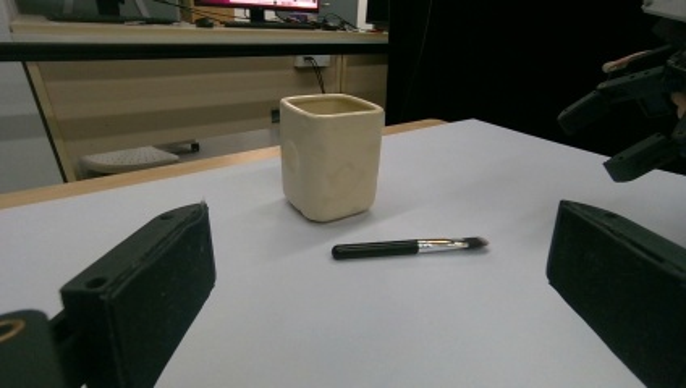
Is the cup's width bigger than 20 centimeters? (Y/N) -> N
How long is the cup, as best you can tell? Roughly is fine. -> 13 centimeters
